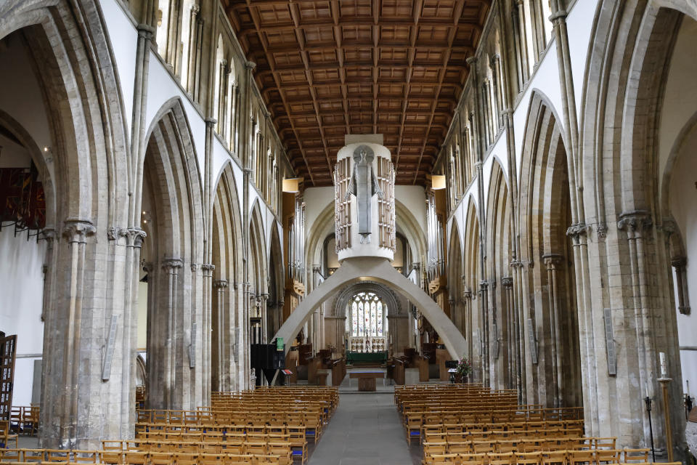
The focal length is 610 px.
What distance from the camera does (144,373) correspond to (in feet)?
81.7

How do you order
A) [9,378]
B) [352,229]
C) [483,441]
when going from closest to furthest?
[483,441], [9,378], [352,229]

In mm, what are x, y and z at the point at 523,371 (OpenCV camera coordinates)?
(4516, 3596, 15805)

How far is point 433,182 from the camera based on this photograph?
29.5 meters

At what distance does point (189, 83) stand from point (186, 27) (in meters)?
1.46

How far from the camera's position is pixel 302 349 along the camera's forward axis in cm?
3125

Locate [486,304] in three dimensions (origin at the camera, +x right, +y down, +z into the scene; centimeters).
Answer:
(478, 250, 2114)

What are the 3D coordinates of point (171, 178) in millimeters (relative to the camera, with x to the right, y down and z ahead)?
(-4384, -1341, 15156)

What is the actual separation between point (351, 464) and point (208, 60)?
11814 mm

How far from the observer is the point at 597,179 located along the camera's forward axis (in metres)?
10.8

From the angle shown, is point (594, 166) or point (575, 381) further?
point (575, 381)

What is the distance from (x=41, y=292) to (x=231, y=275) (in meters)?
5.41

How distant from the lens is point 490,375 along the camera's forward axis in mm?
20656

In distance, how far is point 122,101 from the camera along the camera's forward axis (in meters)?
11.2

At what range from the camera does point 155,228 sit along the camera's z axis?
15430 millimetres

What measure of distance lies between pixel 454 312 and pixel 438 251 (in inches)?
148

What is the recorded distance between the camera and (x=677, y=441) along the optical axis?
9.41 meters

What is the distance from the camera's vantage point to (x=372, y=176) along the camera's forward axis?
81.4 feet

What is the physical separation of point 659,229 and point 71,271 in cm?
991

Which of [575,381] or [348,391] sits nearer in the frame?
[575,381]

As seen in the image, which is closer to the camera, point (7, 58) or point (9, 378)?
point (7, 58)

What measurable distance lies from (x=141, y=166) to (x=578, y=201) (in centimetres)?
828

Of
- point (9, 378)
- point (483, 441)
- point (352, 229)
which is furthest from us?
point (352, 229)
